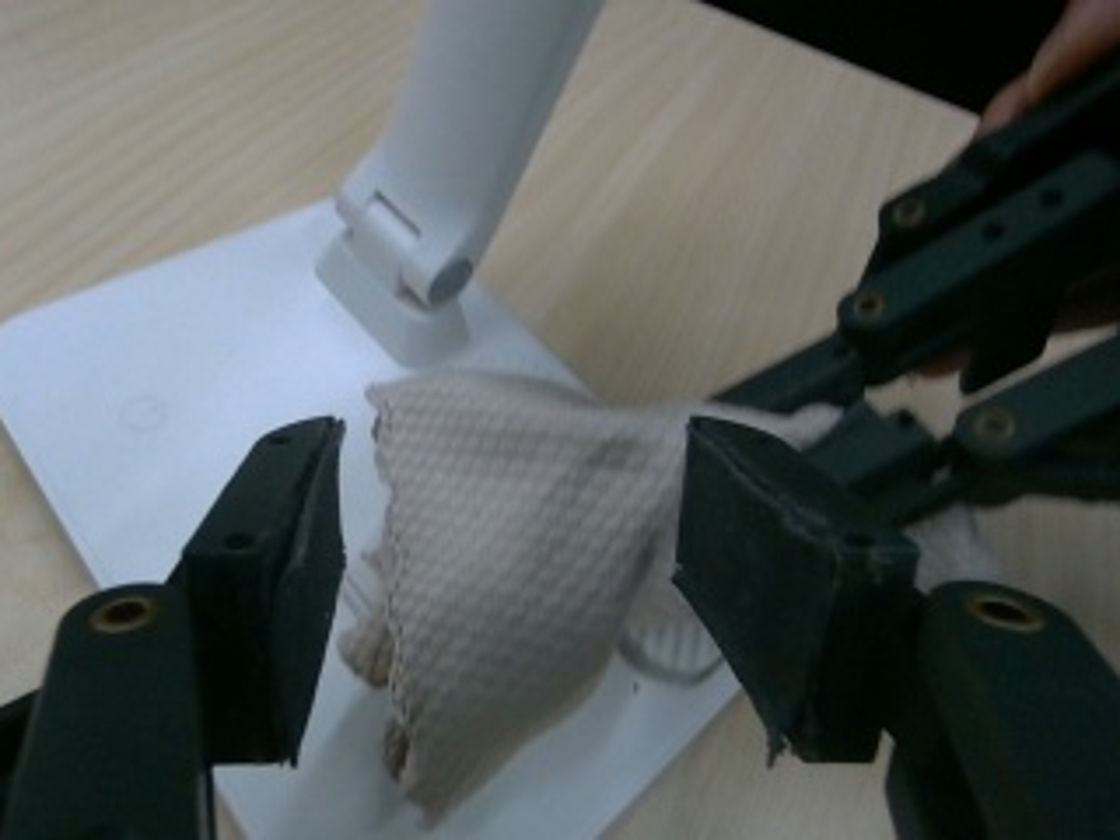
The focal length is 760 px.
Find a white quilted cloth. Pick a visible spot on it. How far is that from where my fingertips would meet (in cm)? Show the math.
Where the fingertips would meet: pixel (515, 471), depth ~ 11.4 cm
White quilted cloth: pixel (530, 474), depth ~ 11.6 cm
Ahead = object depth - fingertip depth = 11.6 - 11.4 = 0.2 cm
Right of the fingertips ~ 0.2 cm
Down from the fingertips ~ 0.1 cm
Total distance = sqrt(ahead**2 + right**2 + down**2) = sqrt(0.2**2 + 0.2**2 + 0.1**2) = 0.3 cm
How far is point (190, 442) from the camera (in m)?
0.17
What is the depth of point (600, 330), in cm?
24.0
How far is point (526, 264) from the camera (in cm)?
25.3
